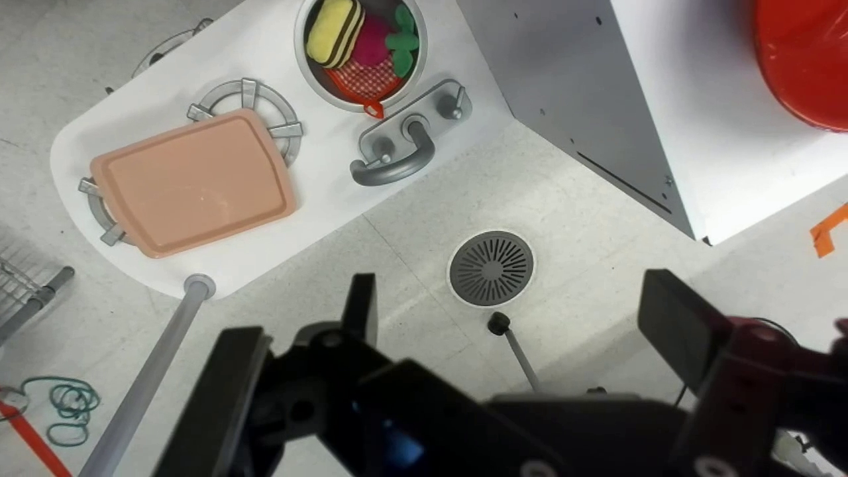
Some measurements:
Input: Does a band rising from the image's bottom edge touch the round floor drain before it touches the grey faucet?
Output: Yes
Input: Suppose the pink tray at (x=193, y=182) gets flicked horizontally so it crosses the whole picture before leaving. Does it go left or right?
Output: Right
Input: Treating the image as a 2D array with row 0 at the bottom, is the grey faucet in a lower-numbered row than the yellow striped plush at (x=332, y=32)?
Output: Yes
